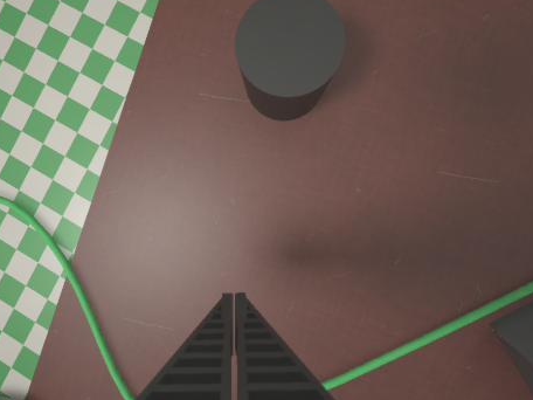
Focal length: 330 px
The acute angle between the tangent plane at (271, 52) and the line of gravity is 90°.
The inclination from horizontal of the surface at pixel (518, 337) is 63°.
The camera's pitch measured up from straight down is 4°.
